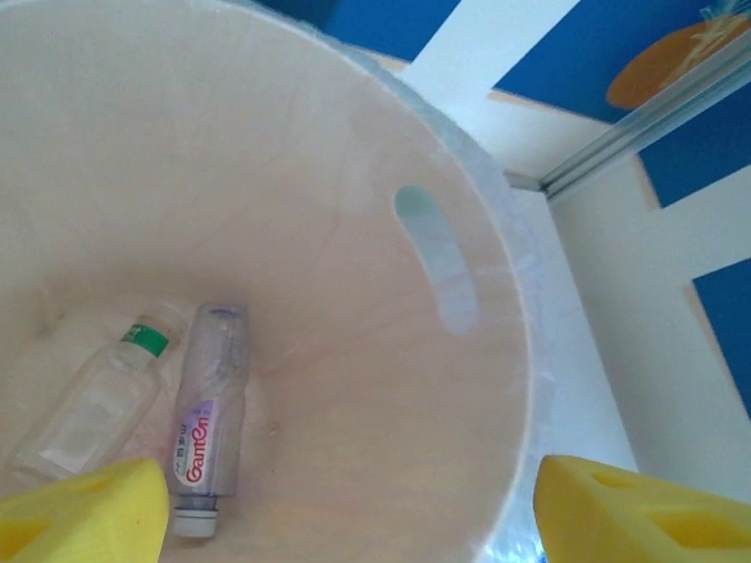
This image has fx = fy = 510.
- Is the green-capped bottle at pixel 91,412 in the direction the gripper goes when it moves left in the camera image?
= yes
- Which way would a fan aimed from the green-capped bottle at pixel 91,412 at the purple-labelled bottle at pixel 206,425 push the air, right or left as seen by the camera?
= right
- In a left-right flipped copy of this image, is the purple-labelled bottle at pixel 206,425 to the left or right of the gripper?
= right
